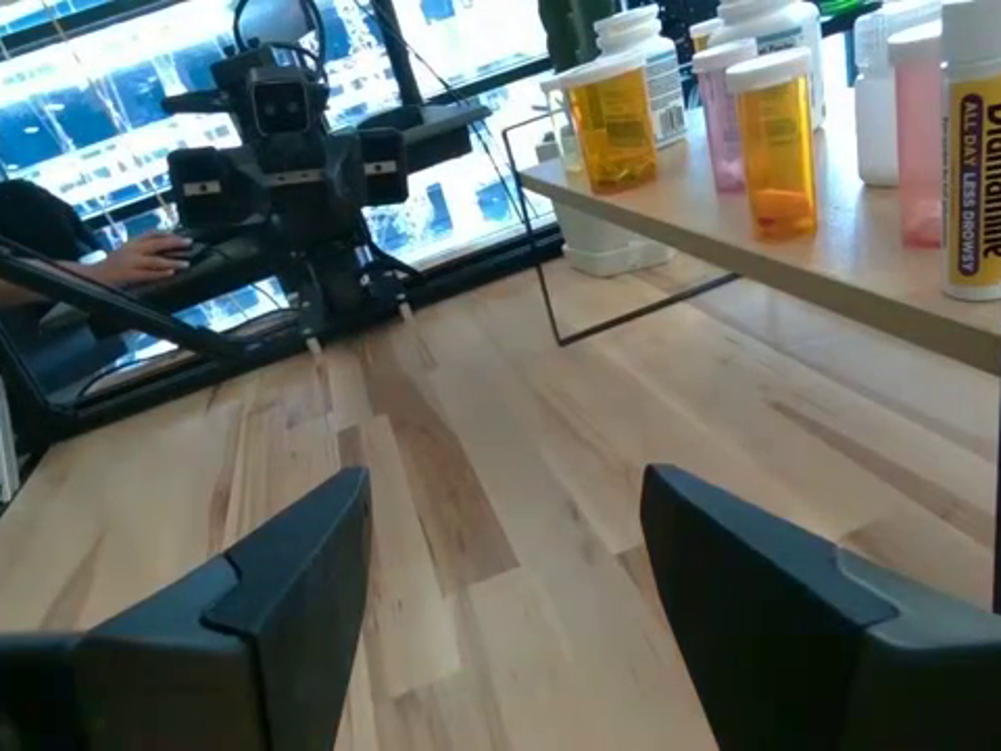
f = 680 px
Query: More than 6 centimetres wide: is that true of the yellowish translucent bottle at [609, 92]? True or false?
Result: false
Query: Please, the length of the yellowish translucent bottle at [609, 92], in centimetres? Answer in a sentence.
Result: The physical length of the yellowish translucent bottle at [609, 92] comes to roughly 6.6 centimetres.
Query: What distance separates the white cap at [766, 71] from the yellowish translucent bottle at [609, 92], in centimetres? Answer in a sentence.
Result: The direct distance between the white cap at [766, 71] and the yellowish translucent bottle at [609, 92] works out to 13.2 centimetres.
